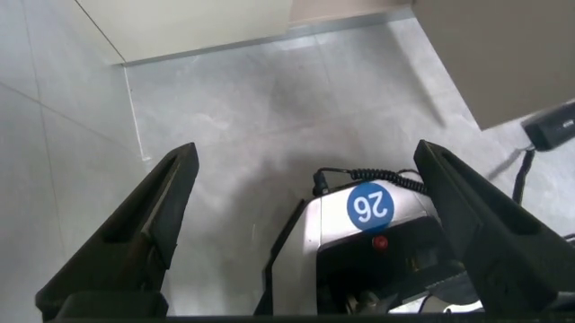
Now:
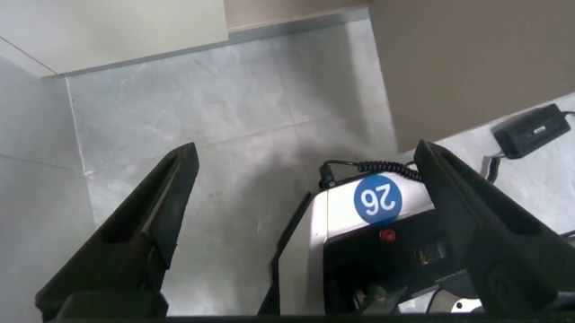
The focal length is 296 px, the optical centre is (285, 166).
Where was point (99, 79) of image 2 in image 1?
[155, 69]
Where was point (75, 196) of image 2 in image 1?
[138, 181]
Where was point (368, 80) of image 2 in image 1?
[407, 76]
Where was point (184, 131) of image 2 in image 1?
[236, 120]
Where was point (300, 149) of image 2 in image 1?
[346, 140]
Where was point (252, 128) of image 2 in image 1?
[301, 119]
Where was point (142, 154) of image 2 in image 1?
[197, 143]
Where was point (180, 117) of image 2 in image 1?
[233, 107]
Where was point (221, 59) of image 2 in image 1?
[271, 53]
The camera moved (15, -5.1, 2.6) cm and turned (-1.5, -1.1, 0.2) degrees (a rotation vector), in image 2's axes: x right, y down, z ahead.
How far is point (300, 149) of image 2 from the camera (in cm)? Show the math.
Same point in image 1: (346, 140)
Lens distortion: small
With the camera's turn undone = (346, 140) rotated by (1.5, 1.1, -0.2) degrees = (352, 132)
Parallax in x = 352 − 300 = 52 px
Pixels from centre = 352 − 285 = 67 px
Depth = (focal length × move right − pixels from centre × move ahead) ÷ parallax = (296 × 15 − 67 × 2.6) ÷ 52 = (4440 − 174.2) ÷ 52 = 4265.8 ÷ 52 = 82.0 cm
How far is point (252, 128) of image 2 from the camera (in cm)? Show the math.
Same point in image 1: (301, 119)
Lens distortion: small
With the camera's turn undone = (301, 119) rotated by (1.5, 1.1, -0.2) degrees = (307, 111)
Parallax in x = 307 − 252 = 55 px
Pixels from centre = 307 − 285 = 22 px
Depth = (focal length × move right − pixels from centre × move ahead) ÷ parallax = (296 × 15 − 22 × 2.6) ÷ 55 = (4440 − 57.2) ÷ 55 = 4382.8 ÷ 55 = 79.7 cm
